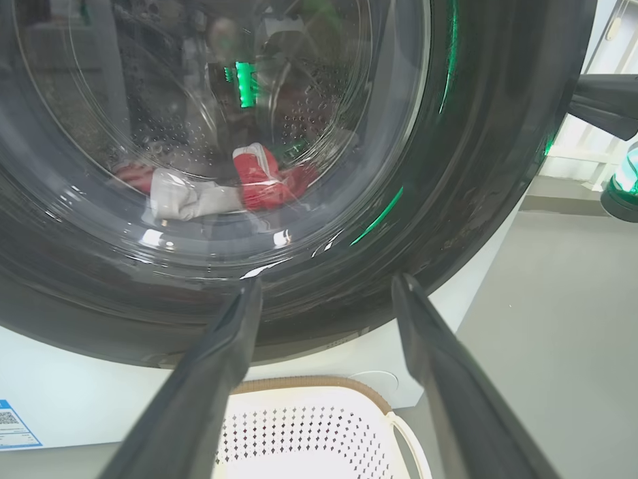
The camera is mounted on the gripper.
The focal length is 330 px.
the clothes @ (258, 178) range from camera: 14.2 in
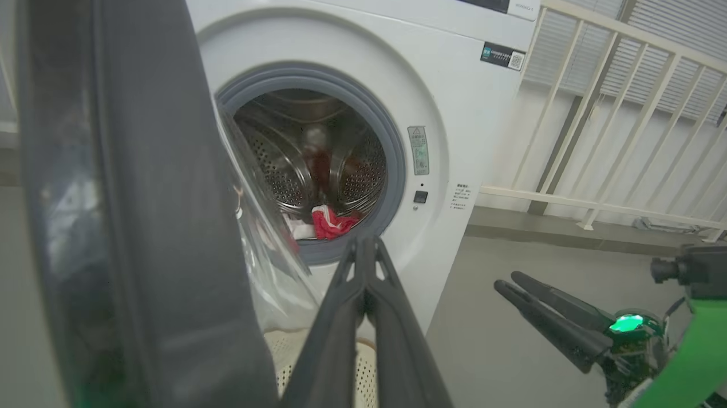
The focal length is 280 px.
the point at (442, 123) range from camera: 16.7 in
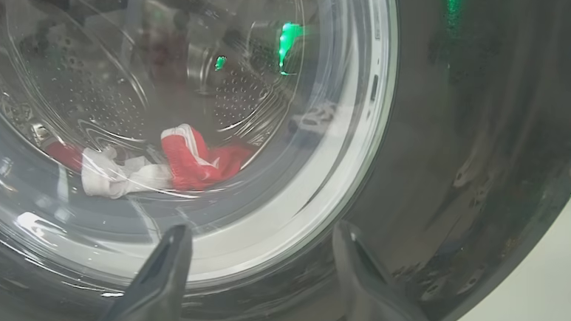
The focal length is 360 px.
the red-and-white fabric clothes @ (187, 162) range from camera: 15.0 in
